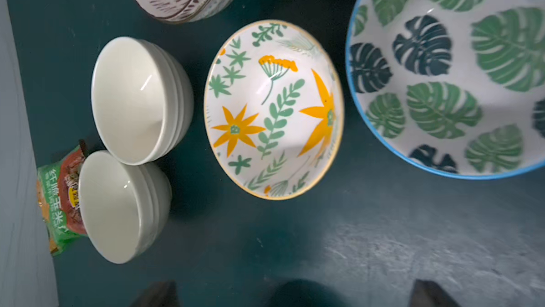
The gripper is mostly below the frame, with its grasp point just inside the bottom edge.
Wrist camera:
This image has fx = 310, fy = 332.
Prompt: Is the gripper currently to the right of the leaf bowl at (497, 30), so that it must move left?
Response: Nope

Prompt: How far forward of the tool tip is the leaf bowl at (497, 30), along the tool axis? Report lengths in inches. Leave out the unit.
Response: 5.1

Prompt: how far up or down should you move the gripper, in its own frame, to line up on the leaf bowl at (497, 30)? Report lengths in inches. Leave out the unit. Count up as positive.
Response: 2.1

